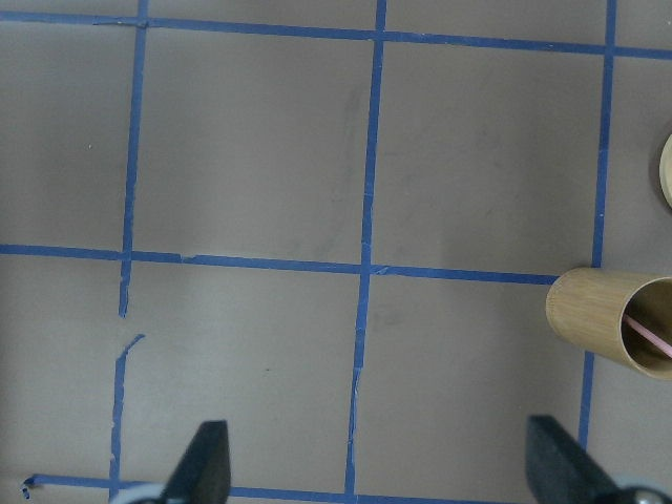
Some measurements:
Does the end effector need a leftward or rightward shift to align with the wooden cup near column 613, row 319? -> right
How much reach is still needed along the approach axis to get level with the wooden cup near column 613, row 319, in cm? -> 22.0 centimetres
